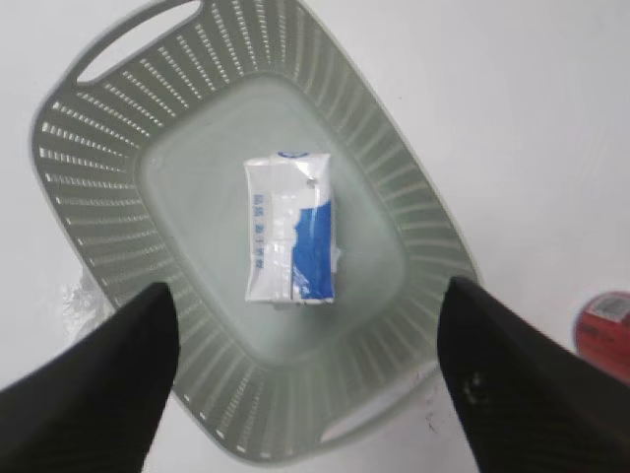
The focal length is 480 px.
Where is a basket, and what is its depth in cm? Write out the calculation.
Position in the image: (141, 148)
Edges: (121, 24), (390, 412)
Size in the image = sqrt((390 - 121)^2 + (412 - 24)^2) = 472 px
Actual size: about 30.7 cm
Distance from the camera = focal length * actual size / size in the image = 480 * 30.7 / 472 = 31.2 cm
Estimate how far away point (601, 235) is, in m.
0.311
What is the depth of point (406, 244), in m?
0.311
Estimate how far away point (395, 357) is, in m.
0.311
